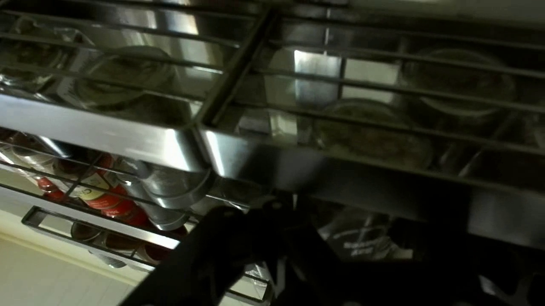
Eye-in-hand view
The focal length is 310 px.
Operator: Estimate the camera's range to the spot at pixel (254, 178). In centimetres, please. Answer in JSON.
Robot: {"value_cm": 10.8}
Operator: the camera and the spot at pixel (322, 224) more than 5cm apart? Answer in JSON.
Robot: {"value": true}
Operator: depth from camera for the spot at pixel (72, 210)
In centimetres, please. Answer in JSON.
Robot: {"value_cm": 23.3}
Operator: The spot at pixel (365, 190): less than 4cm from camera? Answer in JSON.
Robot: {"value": false}
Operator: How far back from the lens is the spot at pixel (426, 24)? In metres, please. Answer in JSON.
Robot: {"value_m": 0.129}
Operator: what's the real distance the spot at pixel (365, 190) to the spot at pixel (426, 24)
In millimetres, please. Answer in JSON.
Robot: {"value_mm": 82}
